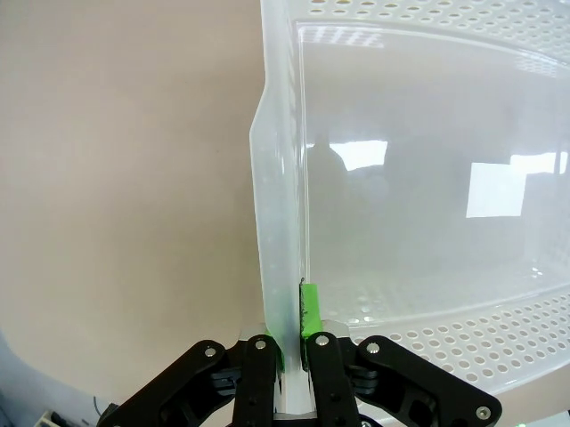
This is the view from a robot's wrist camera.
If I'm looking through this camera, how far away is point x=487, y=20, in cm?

Looks like 14.4cm.

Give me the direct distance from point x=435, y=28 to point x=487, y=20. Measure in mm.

Straight line: 37mm.

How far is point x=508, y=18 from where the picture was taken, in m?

The depth is 0.135m.

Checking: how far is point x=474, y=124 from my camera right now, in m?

It's roughly 0.185m from the lens.

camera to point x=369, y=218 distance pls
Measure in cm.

Maybe 20.9cm.

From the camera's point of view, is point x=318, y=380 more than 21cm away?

no

